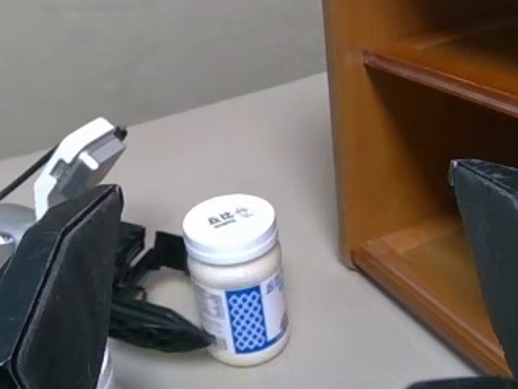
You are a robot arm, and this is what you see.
Would a ruler show the white bottle at (229, 232) as wider than 100 mm?
A: No
B: Yes
A
Before I go further, how long is the white bottle at (229, 232)?
A: 420 mm
B: 213 mm
C: 108 mm
D: 55 mm
C
